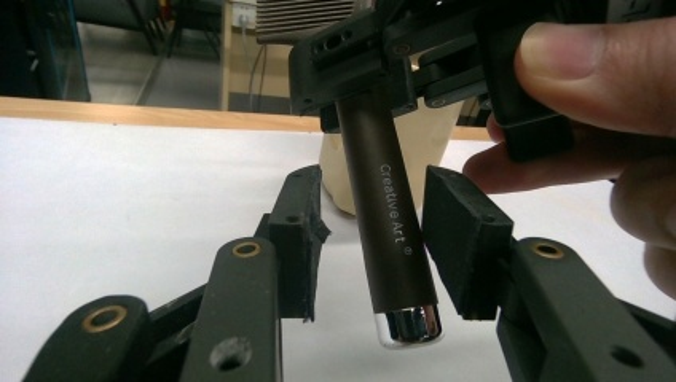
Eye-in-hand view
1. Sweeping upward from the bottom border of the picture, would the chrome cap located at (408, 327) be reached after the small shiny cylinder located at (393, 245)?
no
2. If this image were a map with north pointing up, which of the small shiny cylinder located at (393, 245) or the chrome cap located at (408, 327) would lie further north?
the small shiny cylinder
